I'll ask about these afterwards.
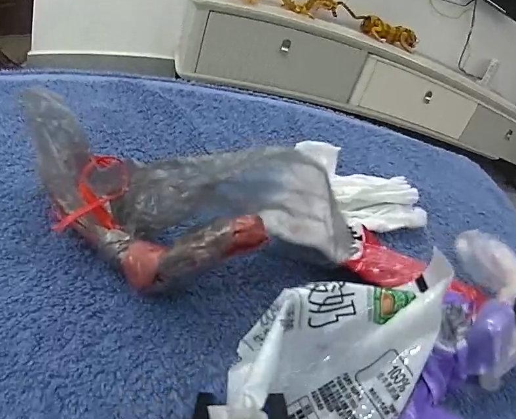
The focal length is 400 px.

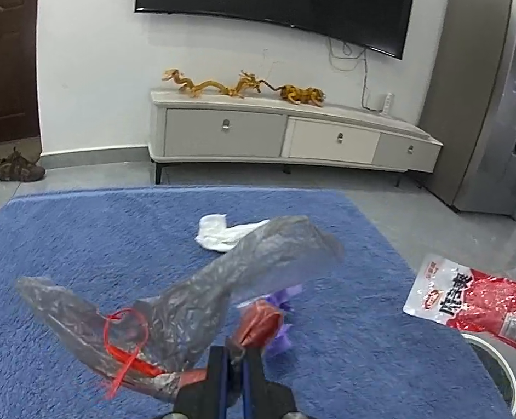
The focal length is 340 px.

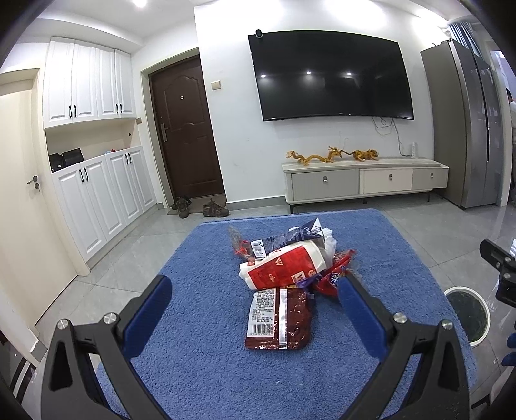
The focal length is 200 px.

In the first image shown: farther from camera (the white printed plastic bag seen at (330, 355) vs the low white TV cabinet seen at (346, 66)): The low white TV cabinet
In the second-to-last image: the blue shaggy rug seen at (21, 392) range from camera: 7.7 inches
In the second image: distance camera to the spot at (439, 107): 81.1 inches
